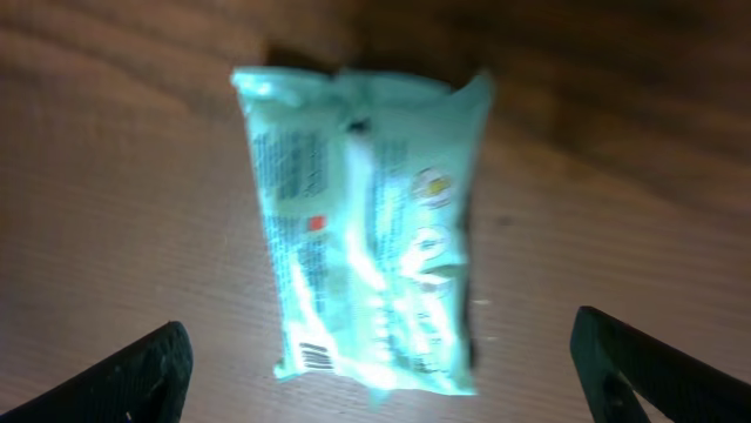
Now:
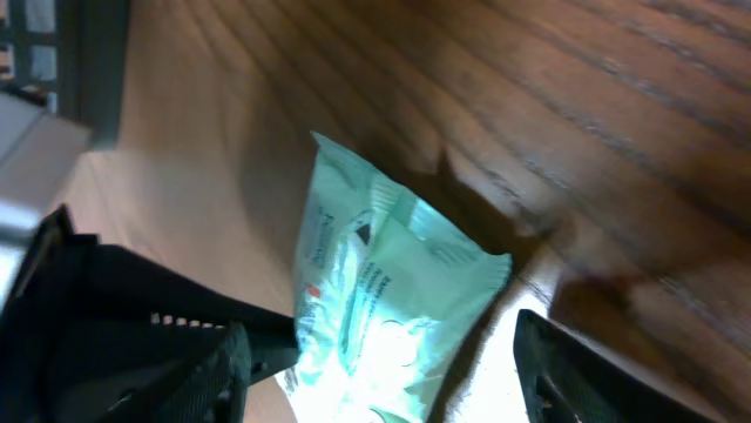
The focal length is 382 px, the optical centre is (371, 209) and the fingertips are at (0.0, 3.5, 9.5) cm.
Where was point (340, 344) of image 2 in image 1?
[369, 250]
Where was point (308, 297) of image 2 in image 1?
[307, 237]
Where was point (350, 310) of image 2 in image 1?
[372, 203]
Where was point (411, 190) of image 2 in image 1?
[360, 74]
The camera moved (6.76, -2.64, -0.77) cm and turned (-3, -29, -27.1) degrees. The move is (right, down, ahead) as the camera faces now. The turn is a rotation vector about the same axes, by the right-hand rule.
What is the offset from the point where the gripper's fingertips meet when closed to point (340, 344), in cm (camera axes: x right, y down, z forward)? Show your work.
In image 1: (369, 250)
Lens distortion: small
With the camera's turn undone = (369, 250) rotated by (3, 29, 27.1) degrees = (554, 277)
Shift in x = 554 − 340 = 214 px
Pixels from centre = 554 − 371 = 183 px
Depth = (focal length × move right − pixels from centre × move ahead) / shift = (382 × 6.76 − 183 × (-0.77)) / 214 = (2582.32 − (-140.91)) / 214 = 2723.23 / 214 = 12.7 cm
Right of the camera = (x − centre x) × depth / focal length = (340 − 371) × 12.7 / 382 = -1.0 cm
Down from the camera = (y − centre y) × depth / focal length = (344 − 209) × 12.7 / 382 = 4.5 cm
From the fingertips = (right, down, depth) − fingertips = (-1.0, 4.5, 12.7) − (0.0, 3.5, 9.5) = (-1.0, 1.0, 3.2) cm
If I closed now, would that point be between the fingertips? no
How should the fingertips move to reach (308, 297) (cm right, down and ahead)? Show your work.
In image 1: (307, 237)
Lens distortion: small
With the camera's turn undone = (307, 237) rotated by (3, 29, 27.1) degrees = (497, 232)
Shift in x = 497 − 308 = 189 px
Pixels from centre = 497 − 371 = 126 px
Depth = (focal length × move right − pixels from centre × move ahead) / shift = (382 × 6.76 − 126 × (-0.77)) / 189 = (2582.32 − (-97.02)) / 189 = 2679.34 / 189 = 14.2 cm
Right of the camera = (x − centre x) × depth / focal length = (308 − 371) × 14.2 / 382 = -2.3 cm
Down from the camera = (y − centre y) × depth / focal length = (297 − 209) × 14.2 / 382 = 3.3 cm
From the fingertips = (right, down, depth) − fingertips = (-2.3, 3.3, 14.2) − (0.0, 3.5, 9.5) = (-2.3, -0.2, 4.7) cm
If I closed now, would that point be between the fingertips? no
